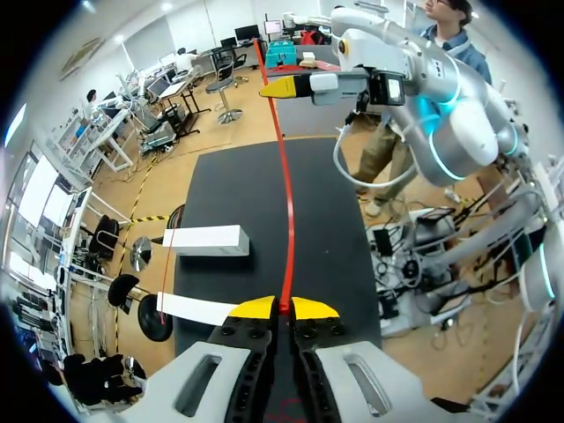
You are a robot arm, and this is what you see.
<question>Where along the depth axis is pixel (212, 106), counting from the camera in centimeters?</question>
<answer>256.5 cm.</answer>
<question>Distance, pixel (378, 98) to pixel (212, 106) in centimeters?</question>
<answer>About 324.9 cm.</answer>
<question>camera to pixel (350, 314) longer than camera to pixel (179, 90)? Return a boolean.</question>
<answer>false</answer>
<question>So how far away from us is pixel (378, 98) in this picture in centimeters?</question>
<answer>18.5 cm or so.</answer>
